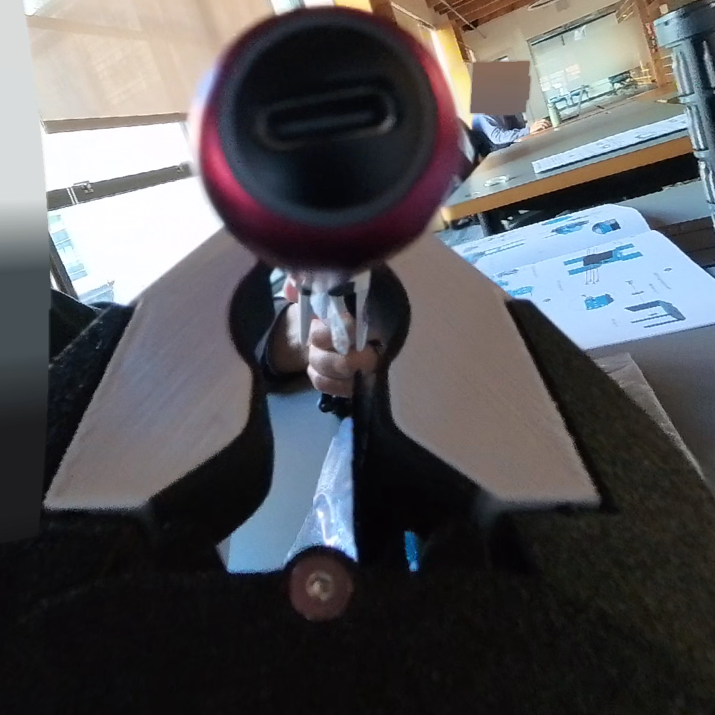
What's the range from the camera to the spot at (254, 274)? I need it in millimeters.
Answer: I'd estimate 99 millimeters.
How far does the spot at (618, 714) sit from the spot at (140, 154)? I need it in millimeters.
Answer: Around 2780 millimeters, point to point.
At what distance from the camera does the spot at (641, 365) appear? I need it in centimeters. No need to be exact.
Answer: That's 31 centimeters.
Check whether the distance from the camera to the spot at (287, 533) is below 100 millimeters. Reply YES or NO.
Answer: NO
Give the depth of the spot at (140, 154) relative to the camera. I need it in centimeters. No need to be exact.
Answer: Looks like 239 centimeters.
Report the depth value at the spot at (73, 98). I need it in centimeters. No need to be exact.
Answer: Roughly 183 centimeters from the viewpoint.
